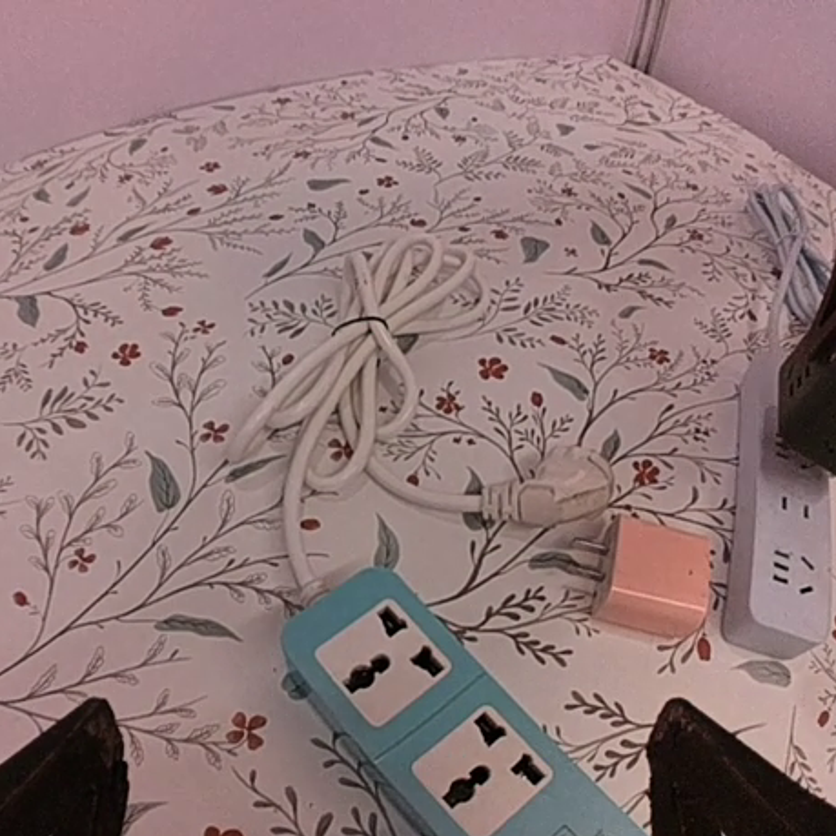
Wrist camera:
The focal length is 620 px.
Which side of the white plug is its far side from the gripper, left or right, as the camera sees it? Right
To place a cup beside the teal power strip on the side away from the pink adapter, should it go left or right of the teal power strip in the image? Left
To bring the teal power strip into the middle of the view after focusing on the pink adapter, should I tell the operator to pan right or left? Left
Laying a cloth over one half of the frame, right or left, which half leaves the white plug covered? Right
